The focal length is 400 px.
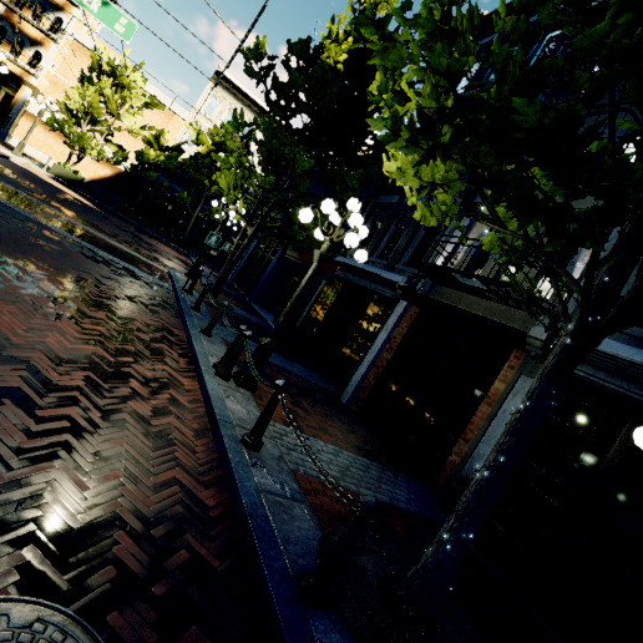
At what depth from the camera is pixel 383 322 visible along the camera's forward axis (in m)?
11.2

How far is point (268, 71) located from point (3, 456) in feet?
46.5

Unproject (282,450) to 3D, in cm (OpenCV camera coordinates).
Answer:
(-51, 166, 524)

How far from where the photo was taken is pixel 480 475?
3.49 m

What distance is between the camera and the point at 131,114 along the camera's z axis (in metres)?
22.6

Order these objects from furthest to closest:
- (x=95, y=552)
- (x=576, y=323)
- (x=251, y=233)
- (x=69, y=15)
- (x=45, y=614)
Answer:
1. (x=69, y=15)
2. (x=251, y=233)
3. (x=576, y=323)
4. (x=95, y=552)
5. (x=45, y=614)

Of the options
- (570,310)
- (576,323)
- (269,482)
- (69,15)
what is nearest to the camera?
(576,323)

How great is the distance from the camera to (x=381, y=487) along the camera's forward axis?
6090 mm

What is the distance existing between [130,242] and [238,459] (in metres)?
14.8

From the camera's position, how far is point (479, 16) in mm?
3389

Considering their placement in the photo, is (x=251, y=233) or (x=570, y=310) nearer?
(x=570, y=310)

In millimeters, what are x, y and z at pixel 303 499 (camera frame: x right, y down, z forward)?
(-192, 1897, 4357)

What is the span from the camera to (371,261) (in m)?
13.3

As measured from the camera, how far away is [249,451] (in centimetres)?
467

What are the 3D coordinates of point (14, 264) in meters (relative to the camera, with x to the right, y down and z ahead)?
(-4.84, -0.90, 6.32)

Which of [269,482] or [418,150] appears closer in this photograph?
[418,150]

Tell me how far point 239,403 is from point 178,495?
8.15 ft

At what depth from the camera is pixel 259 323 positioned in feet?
49.5

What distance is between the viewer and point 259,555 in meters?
3.13

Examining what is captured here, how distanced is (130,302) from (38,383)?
4625mm

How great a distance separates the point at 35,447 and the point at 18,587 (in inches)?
46.5

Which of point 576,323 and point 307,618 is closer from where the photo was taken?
point 307,618

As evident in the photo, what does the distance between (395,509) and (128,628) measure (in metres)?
4.15
